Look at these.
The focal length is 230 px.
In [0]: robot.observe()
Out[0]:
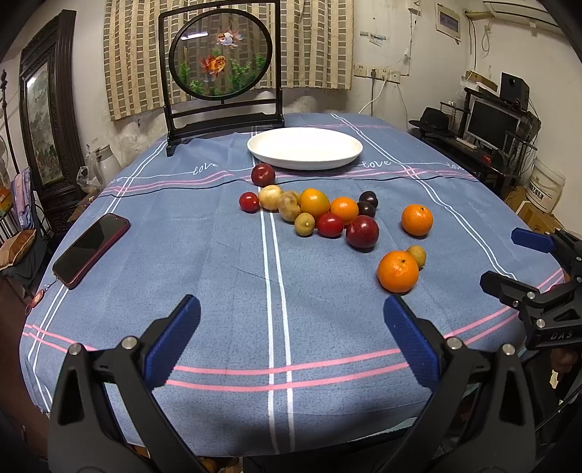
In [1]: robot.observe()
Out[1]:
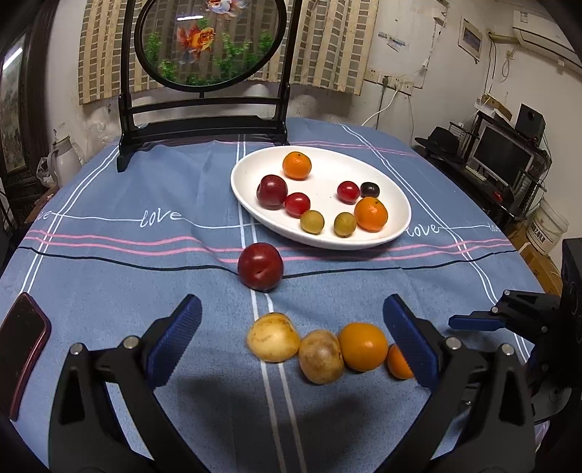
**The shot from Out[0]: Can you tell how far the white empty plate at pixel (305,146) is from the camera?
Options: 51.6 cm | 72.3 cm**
51.6 cm

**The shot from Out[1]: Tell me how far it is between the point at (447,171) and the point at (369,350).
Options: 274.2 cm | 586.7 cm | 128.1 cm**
128.1 cm

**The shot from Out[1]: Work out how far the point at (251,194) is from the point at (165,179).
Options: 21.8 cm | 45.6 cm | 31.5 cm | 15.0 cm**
15.0 cm

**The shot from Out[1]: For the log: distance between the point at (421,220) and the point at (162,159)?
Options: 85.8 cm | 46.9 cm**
46.9 cm

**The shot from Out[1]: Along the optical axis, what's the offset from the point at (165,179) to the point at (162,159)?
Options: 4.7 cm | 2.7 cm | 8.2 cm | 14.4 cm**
4.7 cm

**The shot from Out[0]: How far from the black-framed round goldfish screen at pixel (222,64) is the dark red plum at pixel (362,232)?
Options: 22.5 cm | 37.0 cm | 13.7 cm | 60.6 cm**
60.6 cm

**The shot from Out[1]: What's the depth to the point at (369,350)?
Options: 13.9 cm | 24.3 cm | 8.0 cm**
13.9 cm

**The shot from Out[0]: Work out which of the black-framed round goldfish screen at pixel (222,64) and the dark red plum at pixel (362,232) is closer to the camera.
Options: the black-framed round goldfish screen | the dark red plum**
the dark red plum

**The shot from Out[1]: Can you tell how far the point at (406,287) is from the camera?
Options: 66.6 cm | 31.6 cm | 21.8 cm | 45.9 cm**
21.8 cm

